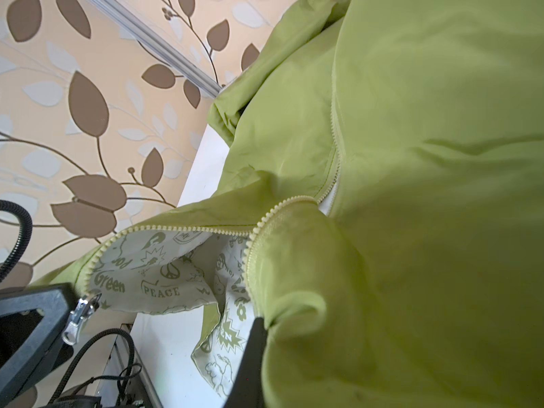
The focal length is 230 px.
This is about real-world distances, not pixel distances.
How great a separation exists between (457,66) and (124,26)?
819 millimetres

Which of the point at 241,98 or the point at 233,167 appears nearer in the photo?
the point at 241,98

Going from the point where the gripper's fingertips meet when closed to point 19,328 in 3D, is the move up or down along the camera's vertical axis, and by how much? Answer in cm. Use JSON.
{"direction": "down", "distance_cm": 3.3}

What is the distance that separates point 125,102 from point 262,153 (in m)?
0.52

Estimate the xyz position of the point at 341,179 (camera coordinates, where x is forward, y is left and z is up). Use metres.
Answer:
(0.248, -0.075, 0.025)

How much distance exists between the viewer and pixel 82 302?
0.510 ft

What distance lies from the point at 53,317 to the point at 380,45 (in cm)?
29.9

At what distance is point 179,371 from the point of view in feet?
1.18

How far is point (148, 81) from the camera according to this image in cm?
66.9

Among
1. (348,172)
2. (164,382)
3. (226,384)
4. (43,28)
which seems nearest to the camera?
(348,172)

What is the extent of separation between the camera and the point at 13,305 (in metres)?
0.15

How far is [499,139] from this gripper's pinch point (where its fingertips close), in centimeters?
17.3

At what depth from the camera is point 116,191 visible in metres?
0.61

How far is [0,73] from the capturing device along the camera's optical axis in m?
0.47

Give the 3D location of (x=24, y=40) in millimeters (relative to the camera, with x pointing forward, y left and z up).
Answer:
(498, 559, 346)

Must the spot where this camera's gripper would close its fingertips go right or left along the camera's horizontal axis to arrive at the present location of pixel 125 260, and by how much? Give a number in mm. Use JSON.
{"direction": "left", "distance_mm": 116}

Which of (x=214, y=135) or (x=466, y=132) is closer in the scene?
(x=466, y=132)

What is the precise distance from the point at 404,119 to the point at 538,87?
0.08 m

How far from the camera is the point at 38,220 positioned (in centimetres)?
51.3

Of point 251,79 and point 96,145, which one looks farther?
point 96,145

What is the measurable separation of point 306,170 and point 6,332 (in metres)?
0.29

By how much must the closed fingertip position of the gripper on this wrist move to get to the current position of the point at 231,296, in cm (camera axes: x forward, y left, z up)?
(21.2, 5.2, -6.8)

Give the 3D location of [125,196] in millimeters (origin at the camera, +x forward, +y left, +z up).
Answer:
(628, 409, 21)

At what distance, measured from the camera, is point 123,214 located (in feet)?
2.05

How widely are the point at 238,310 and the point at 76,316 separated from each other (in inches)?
6.77

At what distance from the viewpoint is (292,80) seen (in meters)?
0.28

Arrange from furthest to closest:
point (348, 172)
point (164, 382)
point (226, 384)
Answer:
point (164, 382) > point (226, 384) > point (348, 172)
